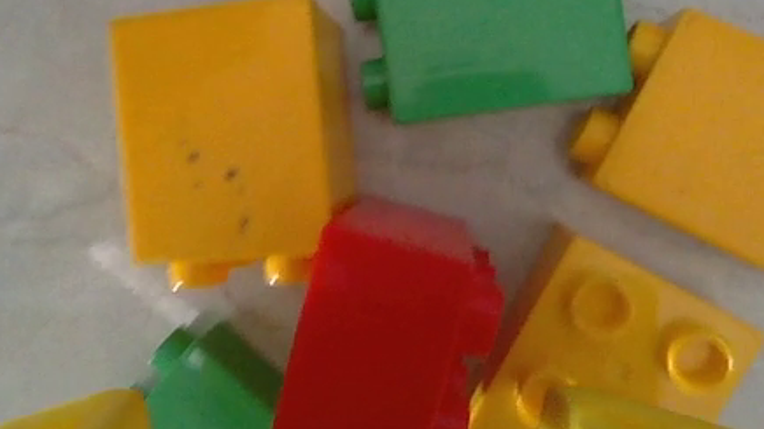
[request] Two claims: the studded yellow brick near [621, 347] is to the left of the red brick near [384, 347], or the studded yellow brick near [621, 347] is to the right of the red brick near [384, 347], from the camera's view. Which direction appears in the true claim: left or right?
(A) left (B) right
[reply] B
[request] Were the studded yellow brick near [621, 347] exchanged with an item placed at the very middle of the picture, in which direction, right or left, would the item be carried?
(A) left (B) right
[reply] B
